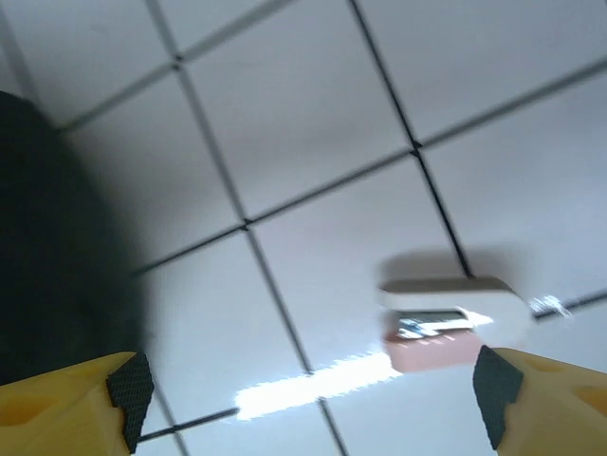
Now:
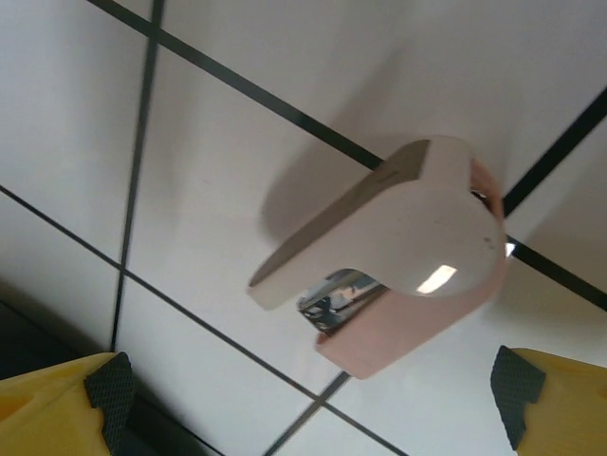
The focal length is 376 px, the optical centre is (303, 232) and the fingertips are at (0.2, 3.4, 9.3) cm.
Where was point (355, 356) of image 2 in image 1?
[411, 358]
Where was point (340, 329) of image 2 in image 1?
[417, 340]
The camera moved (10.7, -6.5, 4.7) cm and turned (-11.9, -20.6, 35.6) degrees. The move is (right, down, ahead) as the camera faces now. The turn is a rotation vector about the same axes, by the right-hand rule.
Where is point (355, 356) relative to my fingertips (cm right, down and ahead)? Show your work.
In image 1: (411, 358)
Lens distortion: small
Without the rotation = (411, 358) rotated by (11.9, 20.6, -35.6) degrees = (611, 150)
Disparity in x = 611 - 355 = 256 px
Pixels from centre = 611 - 303 = 308 px
Depth = (focal length · move right - pixels from centre · move ahead) / disparity = (376 · 10.7 - 308 · 4.7) / 256 = (4023.2 - 1447.6) / 256 = 2575.6 / 256 = 10.1 cm
Right of the camera = (x - centre x) · depth / focal length = (355 - 303) · 10.1 / 376 = 1.4 cm
Down from the camera = (y - centre y) · depth / focal length = (356 - 232) · 10.1 / 376 = 3.3 cm
Offset = (right, down, depth) - fingertips = (1.4, 3.3, 10.1) - (0.2, 3.4, 9.3) = (1.2, -0.1, 0.8) cm
Between the fingers? maybe
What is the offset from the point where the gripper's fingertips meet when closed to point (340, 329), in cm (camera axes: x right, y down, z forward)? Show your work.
In image 1: (417, 340)
Lens distortion: small
Without the rotation = (417, 340) rotated by (11.9, 20.6, -35.6) degrees = (607, 128)
Disparity in x = 607 - 340 = 267 px
Pixels from centre = 607 - 303 = 304 px
Depth = (focal length · move right - pixels from centre · move ahead) / disparity = (376 · 10.7 - 304 · 4.7) / 267 = (4023.2 - 1428.8) / 267 = 2594.4 / 267 = 9.7 cm
Right of the camera = (x - centre x) · depth / focal length = (340 - 303) · 9.7 / 376 = 1.0 cm
Down from the camera = (y - centre y) · depth / focal length = (329 - 232) · 9.7 / 376 = 2.5 cm
Offset = (right, down, depth) - fingertips = (1.0, 2.5, 9.7) - (0.2, 3.4, 9.3) = (0.8, -0.9, 0.4) cm
Between the fingers? maybe
